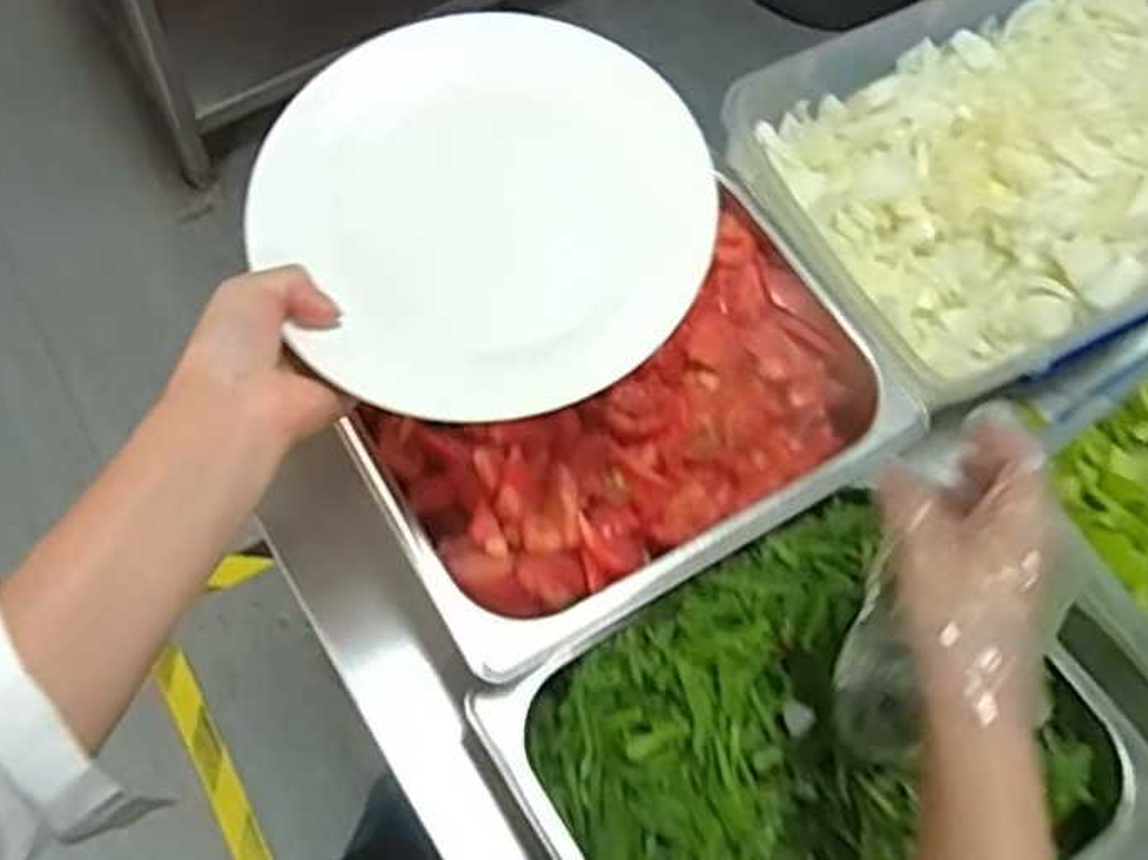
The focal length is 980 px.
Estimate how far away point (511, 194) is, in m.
0.461
